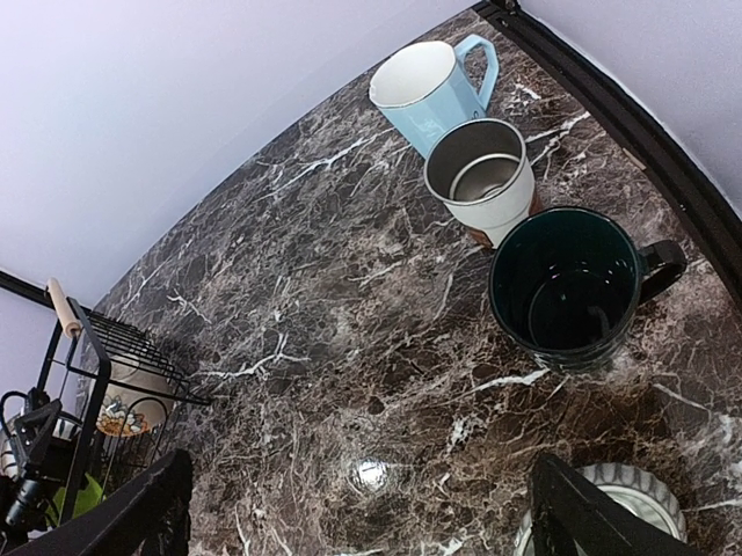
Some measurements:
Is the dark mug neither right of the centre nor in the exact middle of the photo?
no

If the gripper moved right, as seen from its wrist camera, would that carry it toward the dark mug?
yes

